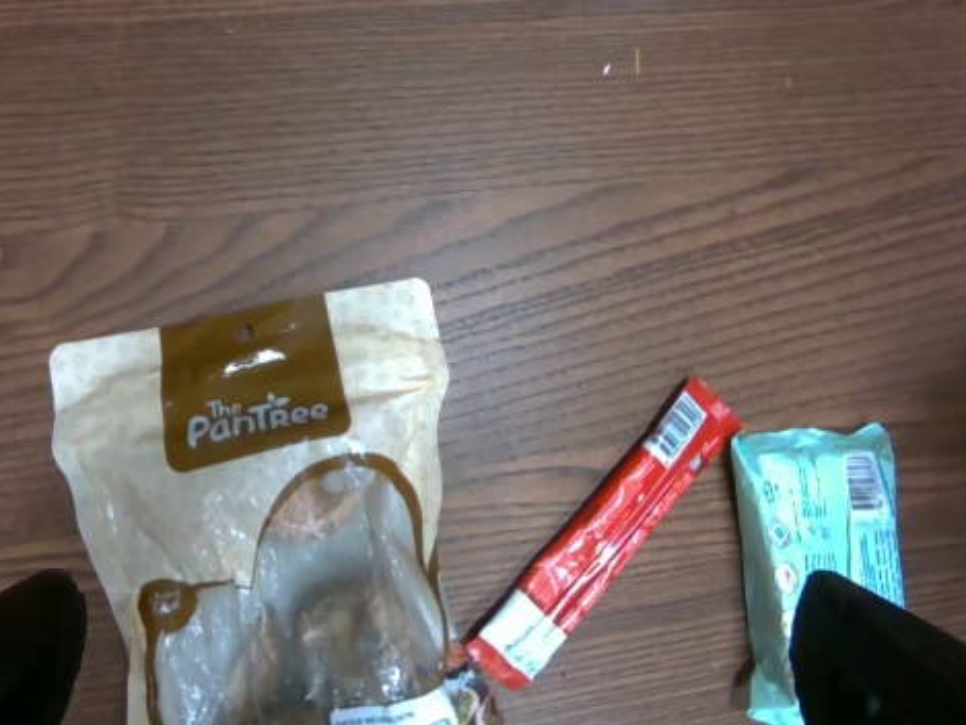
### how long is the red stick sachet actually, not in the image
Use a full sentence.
The object referred to as the red stick sachet is roughly 0.157 m long.

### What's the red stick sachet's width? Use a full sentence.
Measured across, the red stick sachet comes to 0.029 m.

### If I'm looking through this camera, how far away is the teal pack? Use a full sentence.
The scene depth at the teal pack is 0.297 m.

